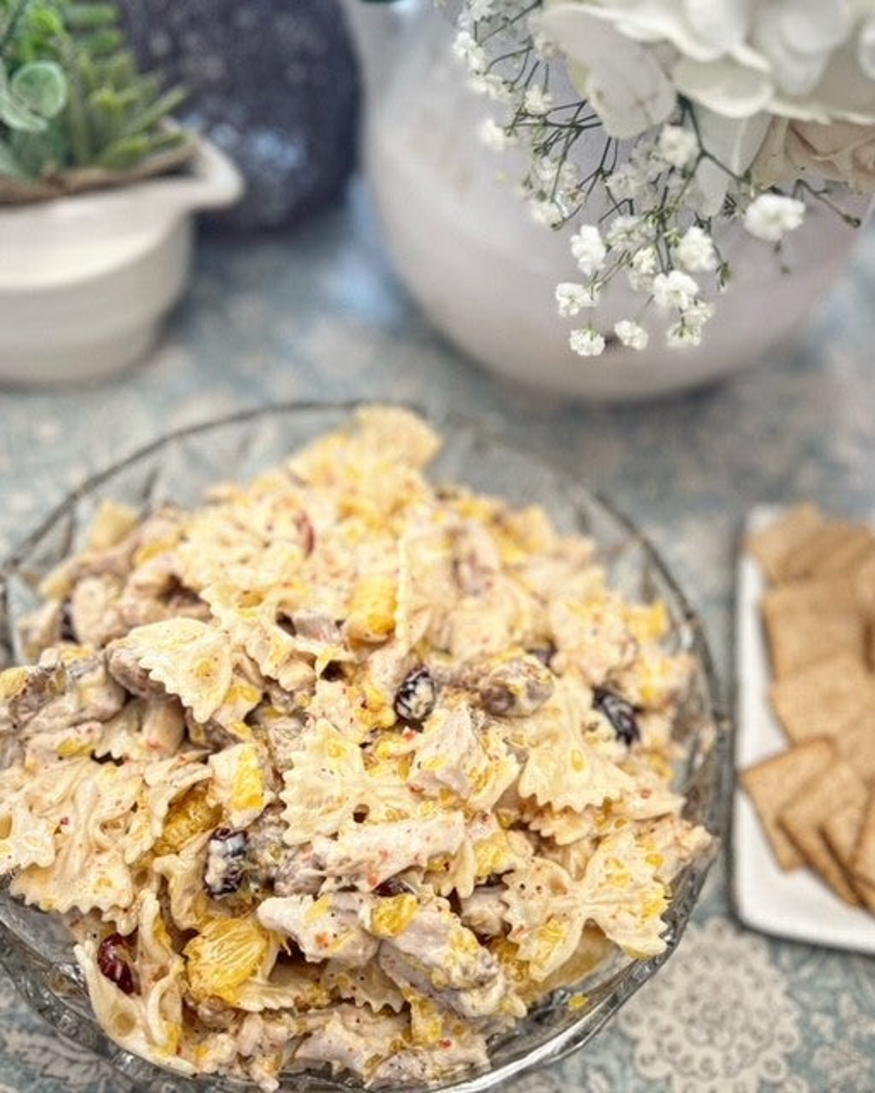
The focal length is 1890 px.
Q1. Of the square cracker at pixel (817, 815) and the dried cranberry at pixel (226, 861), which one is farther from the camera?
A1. The square cracker.

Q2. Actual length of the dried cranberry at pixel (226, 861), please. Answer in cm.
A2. 1.8cm.

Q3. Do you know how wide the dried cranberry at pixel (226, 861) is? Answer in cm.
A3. 1.0cm.

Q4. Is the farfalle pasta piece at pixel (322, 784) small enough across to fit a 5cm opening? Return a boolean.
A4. True

